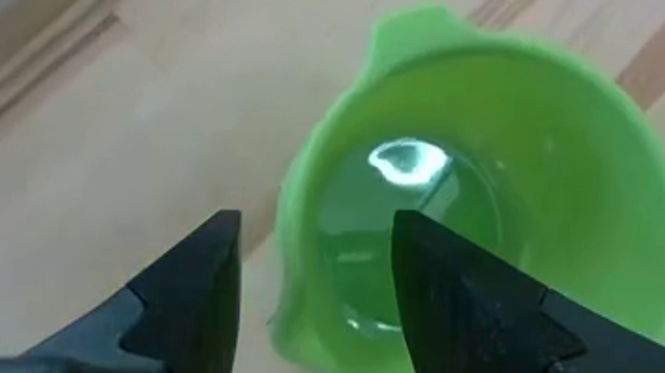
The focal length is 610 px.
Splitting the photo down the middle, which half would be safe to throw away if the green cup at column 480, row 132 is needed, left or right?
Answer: Left.
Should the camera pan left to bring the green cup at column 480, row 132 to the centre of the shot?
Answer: No.
